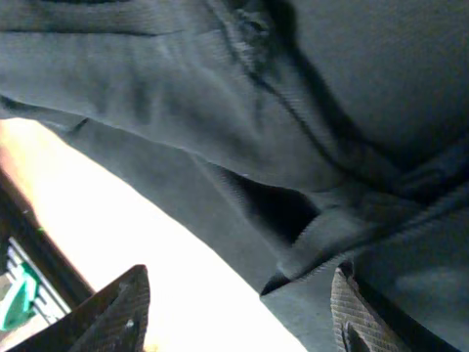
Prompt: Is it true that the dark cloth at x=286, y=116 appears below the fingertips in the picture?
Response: No.

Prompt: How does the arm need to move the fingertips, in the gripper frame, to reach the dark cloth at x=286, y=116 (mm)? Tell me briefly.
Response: 12 millimetres right, 50 millimetres up and 12 millimetres forward from the fingertips.

